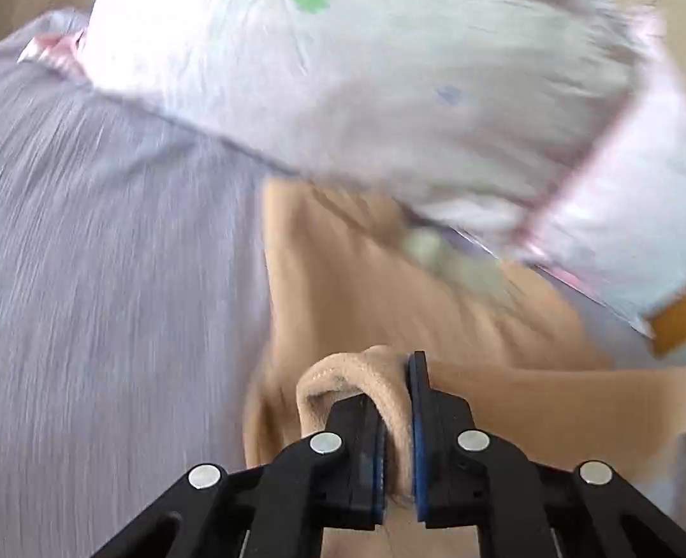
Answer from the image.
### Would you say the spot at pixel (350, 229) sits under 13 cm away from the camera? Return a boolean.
False

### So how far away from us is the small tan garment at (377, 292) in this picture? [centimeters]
29.6 cm

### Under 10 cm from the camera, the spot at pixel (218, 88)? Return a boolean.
False

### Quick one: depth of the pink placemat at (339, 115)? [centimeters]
Not in frame

